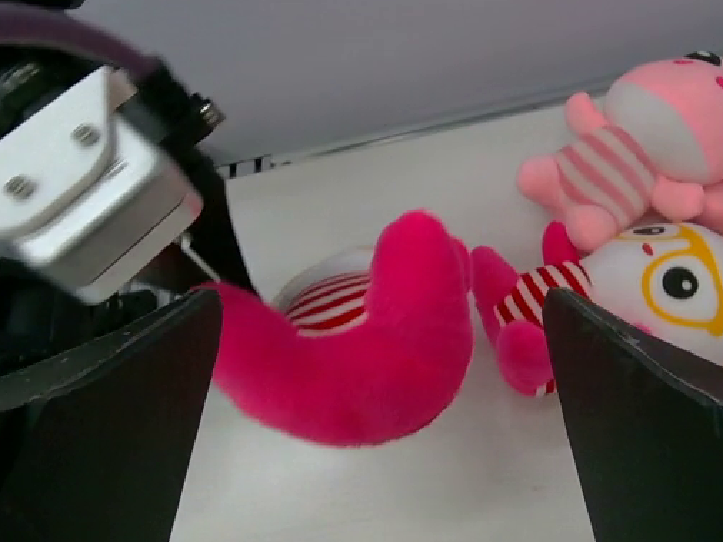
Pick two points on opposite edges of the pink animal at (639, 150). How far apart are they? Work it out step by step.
Real size ≈ 16.8 cm
Edges: (565, 225), (721, 69)
Apparent size = √((721 - 565)² + (225 - 69)²) = 221 px
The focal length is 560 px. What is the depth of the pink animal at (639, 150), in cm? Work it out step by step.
Distance = focal length · real size / apparent size = 560 · 16.8 / 221 = 42.6 cm
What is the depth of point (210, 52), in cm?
57.2
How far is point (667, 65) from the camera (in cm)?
43.2
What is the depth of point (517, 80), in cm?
64.4
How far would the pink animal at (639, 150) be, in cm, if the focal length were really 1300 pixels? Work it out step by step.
Distance = focal length · real size / apparent size = 1300 · 16.8 / 221 = 98.8 cm
